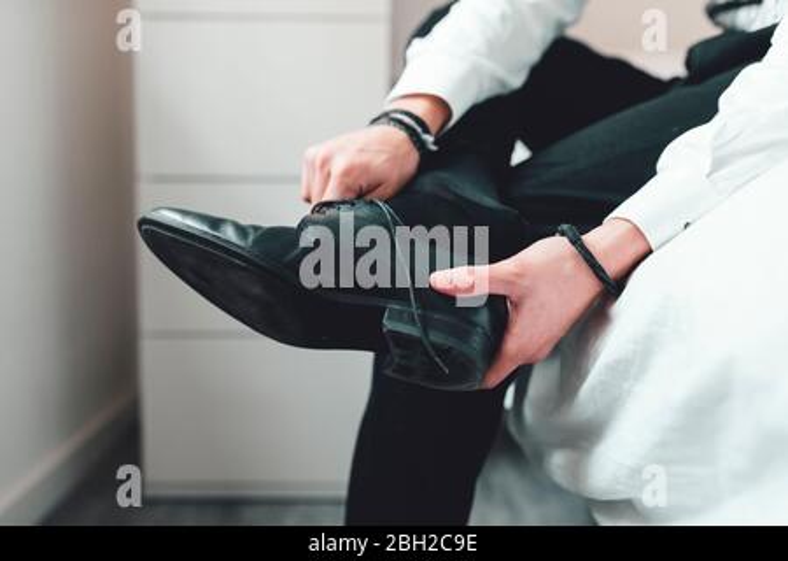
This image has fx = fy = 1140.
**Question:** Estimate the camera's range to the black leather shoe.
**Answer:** 33.6 inches

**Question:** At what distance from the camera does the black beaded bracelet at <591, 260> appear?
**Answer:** 33.8 inches

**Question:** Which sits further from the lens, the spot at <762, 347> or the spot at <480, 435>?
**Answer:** the spot at <480, 435>

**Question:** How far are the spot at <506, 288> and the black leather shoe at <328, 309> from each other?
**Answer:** 5.3 inches

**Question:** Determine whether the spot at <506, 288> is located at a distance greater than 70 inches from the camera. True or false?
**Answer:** false

